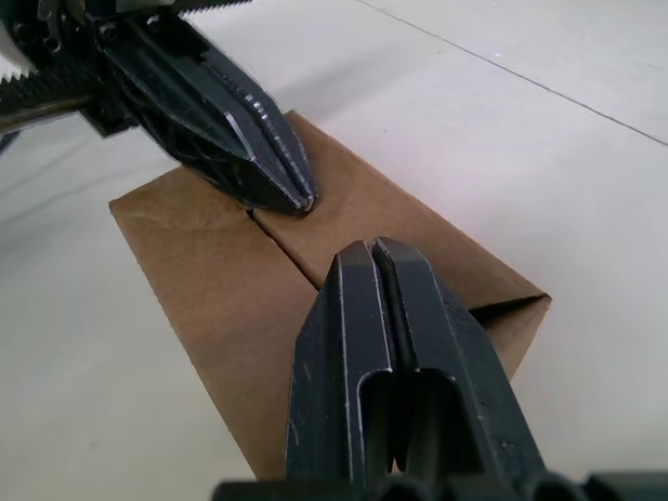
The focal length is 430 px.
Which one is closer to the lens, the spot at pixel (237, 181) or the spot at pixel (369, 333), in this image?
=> spot at pixel (369, 333)
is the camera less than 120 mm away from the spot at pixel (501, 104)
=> no
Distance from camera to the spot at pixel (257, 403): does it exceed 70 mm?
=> yes
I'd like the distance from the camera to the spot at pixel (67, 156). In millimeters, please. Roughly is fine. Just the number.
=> 248
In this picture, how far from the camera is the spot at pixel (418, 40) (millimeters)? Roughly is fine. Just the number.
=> 293
